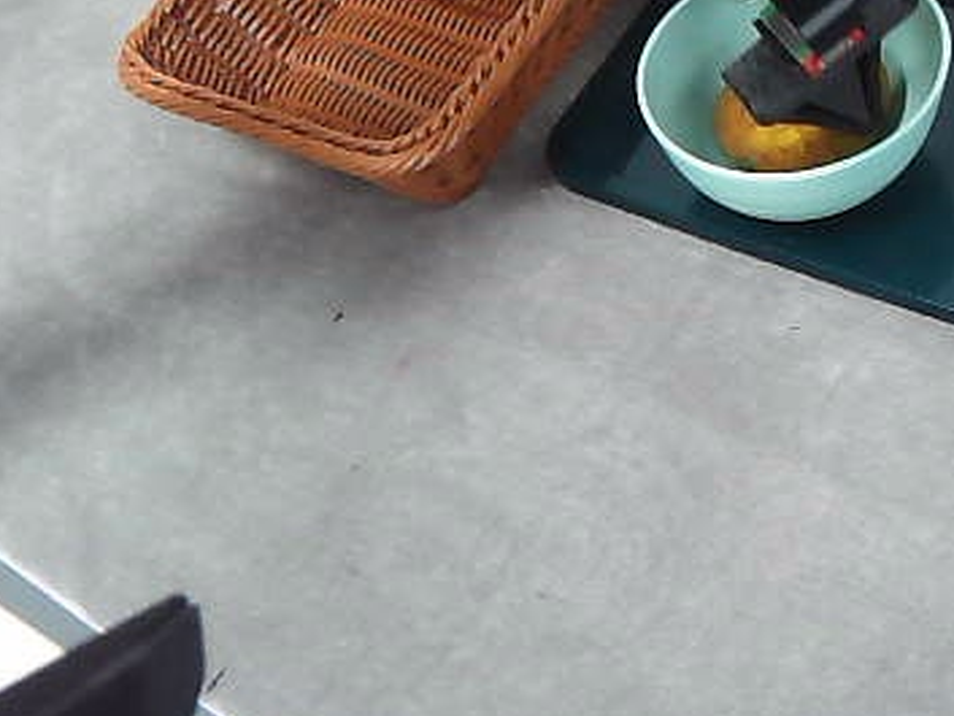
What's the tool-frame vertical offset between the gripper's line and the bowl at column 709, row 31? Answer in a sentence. The TCP, moving up or down in the tool frame to center on the bowl, needs to go 1 centimetre up.
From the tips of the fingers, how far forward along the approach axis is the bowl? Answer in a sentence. The along-axis distance from the fingertips to the bowl works out to 41 centimetres.
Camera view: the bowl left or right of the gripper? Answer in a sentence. In this image, the bowl sits on the gripper's right.
